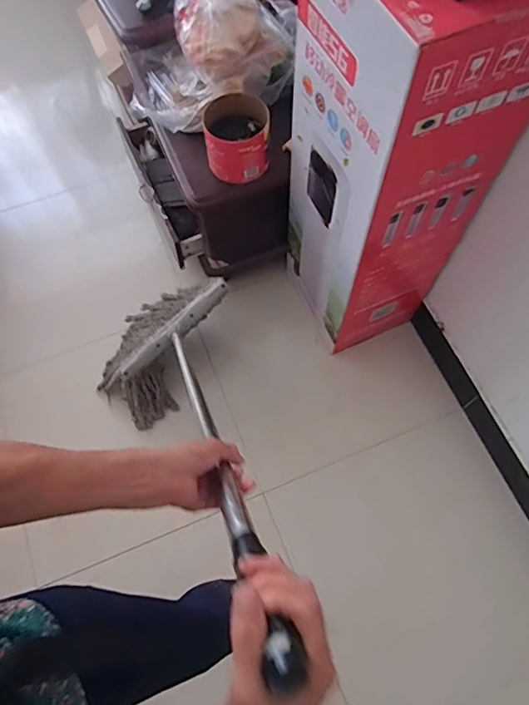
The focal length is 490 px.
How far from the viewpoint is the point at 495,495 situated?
1.332 meters

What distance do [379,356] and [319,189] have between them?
57.8 centimetres

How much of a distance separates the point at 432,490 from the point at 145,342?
2.926 ft

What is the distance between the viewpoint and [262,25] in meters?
1.235

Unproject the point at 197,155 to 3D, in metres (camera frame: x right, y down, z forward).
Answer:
(-0.173, -0.510, 1.267)

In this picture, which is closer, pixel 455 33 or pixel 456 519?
pixel 455 33

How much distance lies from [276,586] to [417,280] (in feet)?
3.461

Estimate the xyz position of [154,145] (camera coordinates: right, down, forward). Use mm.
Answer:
(-379, -713, 1681)

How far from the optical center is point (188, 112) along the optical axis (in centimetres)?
118.0

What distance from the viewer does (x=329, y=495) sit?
4.546ft

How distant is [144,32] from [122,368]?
34.30 inches

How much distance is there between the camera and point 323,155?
99.3cm

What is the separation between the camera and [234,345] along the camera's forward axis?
1.647m

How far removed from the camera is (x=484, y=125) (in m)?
0.766

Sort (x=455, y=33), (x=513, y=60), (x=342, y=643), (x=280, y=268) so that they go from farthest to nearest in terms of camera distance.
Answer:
(x=280, y=268)
(x=342, y=643)
(x=513, y=60)
(x=455, y=33)

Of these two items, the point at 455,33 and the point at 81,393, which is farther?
the point at 81,393

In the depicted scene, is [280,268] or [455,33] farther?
[280,268]

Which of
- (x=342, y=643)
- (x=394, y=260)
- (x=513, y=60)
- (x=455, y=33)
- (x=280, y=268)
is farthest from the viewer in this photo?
(x=280, y=268)

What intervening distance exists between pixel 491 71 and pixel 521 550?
117.4cm

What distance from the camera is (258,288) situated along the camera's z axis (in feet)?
5.204

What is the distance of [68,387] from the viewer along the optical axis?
1.615 m

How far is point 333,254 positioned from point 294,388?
1.678ft

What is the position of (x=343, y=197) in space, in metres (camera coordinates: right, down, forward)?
(0.157, -0.307, 0.969)
